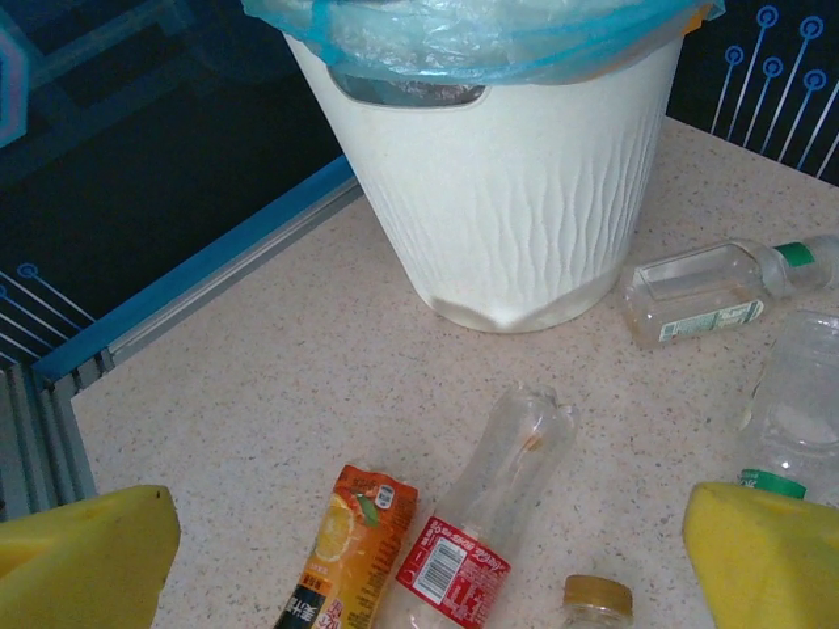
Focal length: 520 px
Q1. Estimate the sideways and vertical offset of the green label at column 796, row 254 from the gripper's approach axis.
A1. right 11.1 in, down 2.1 in

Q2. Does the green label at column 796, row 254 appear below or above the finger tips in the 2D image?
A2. above

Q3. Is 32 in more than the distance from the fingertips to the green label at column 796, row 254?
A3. yes

